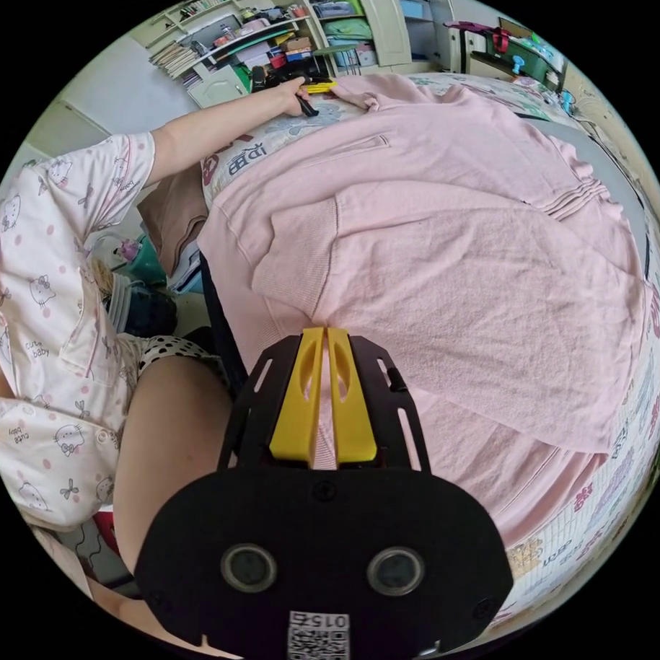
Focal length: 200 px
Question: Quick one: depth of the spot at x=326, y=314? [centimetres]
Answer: Somewhere near 20.6cm.

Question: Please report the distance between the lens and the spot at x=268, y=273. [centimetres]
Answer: Looks like 22.5cm.

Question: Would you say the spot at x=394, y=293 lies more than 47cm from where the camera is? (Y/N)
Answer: N.

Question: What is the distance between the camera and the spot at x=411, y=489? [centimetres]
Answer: It's roughly 4.3cm from the lens.

